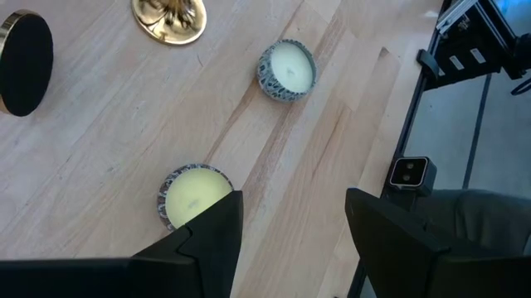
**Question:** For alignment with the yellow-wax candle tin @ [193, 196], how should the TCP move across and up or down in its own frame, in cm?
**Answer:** left: 7.1 cm, down: 5.4 cm

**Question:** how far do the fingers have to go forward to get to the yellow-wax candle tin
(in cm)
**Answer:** 9.7 cm

